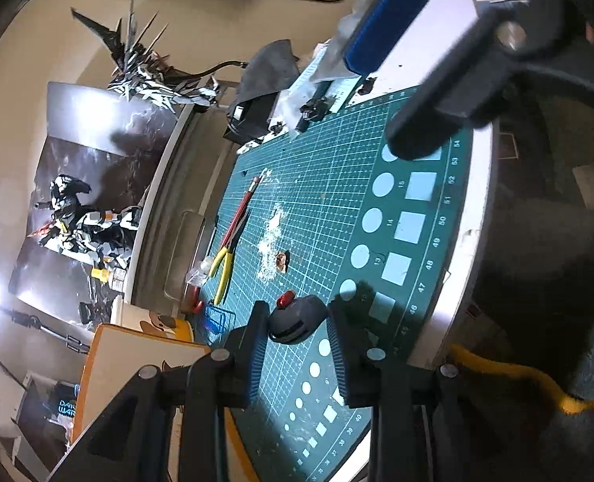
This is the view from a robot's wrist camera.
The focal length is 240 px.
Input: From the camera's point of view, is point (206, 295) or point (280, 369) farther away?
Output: Point (206, 295) lies farther out.
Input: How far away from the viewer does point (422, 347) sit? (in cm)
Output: I'd say 8.3 cm.
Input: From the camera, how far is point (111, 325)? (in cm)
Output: I'd estimate 22.0 cm.
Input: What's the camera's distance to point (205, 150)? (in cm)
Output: Somewhere near 49.5 cm.
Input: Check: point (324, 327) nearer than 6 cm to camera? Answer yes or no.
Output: no
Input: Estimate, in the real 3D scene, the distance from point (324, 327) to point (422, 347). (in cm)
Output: 6.1 cm or so.
